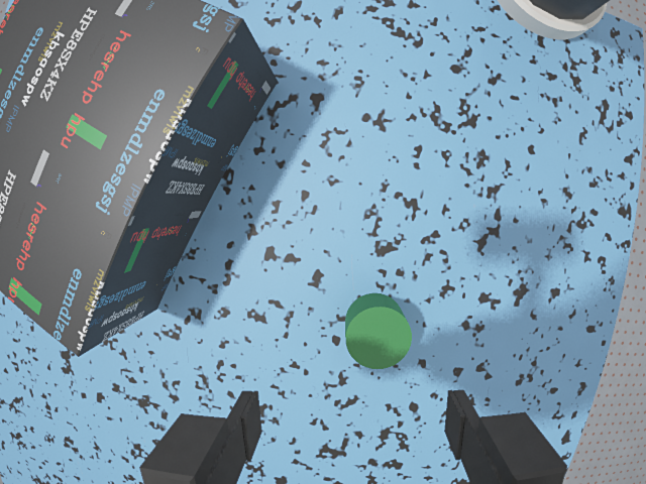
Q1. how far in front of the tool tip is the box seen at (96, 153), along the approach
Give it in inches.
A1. about 0.8 inches

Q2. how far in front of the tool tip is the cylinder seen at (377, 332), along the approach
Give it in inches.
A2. about 3.3 inches

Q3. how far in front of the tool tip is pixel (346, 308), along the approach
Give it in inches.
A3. about 4.7 inches

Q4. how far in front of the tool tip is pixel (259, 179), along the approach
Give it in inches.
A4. about 4.6 inches

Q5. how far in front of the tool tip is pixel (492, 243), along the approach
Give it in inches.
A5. about 4.8 inches

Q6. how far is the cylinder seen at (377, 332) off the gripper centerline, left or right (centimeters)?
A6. 1.3 centimeters right

